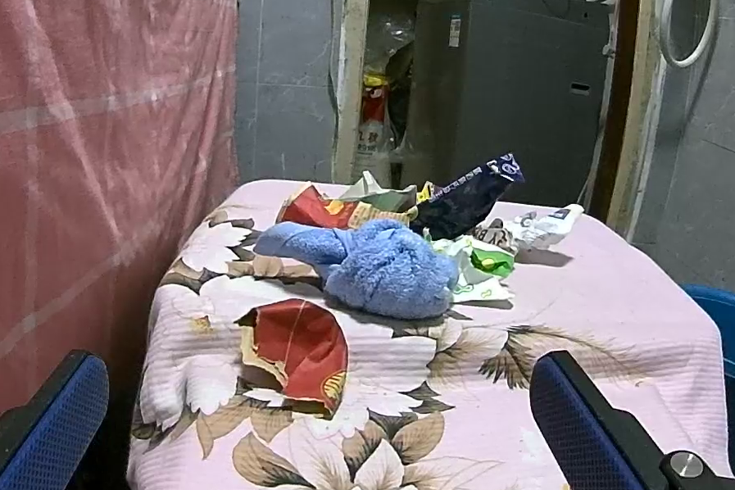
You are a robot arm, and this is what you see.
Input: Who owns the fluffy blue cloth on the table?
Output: I can't tell from the photo who owns it.
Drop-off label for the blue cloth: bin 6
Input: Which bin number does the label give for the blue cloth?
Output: The label says the blue cloth goes in bin 6.
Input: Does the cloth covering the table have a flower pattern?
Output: Yes, it does.
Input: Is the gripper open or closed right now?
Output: It is open.
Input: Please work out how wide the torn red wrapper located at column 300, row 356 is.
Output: 2.4 in
